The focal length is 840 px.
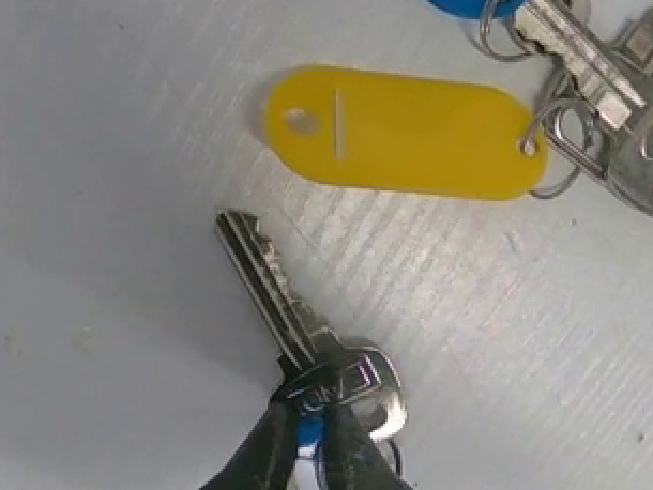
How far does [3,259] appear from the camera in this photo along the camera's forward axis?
14.1 centimetres

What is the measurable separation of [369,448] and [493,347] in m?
0.05

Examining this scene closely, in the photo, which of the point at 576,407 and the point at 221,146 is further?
the point at 576,407

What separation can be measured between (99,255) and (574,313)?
89 mm

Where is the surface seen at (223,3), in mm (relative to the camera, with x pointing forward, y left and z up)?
(139, 17, 39)

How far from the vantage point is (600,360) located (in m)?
0.17

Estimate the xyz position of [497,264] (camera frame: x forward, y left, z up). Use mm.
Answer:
(157, -32, -4)

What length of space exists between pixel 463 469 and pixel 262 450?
0.195ft

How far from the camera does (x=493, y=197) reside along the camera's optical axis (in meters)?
0.14

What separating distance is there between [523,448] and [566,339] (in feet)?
0.08

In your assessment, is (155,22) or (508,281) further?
(508,281)

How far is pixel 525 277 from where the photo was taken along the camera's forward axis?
0.16 meters

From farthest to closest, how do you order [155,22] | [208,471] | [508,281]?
1. [508,281]
2. [155,22]
3. [208,471]

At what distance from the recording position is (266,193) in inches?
5.76

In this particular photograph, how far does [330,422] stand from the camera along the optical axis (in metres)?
0.15

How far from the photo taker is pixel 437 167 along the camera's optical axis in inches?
5.53

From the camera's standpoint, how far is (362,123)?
14.0 centimetres

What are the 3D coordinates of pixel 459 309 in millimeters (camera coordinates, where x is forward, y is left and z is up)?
(157, -25, -12)

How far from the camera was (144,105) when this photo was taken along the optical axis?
0.14 meters

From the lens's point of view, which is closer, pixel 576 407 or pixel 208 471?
pixel 208 471

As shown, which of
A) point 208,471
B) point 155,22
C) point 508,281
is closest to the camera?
point 208,471

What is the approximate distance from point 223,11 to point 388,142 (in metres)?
0.03

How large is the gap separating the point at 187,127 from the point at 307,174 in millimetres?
23
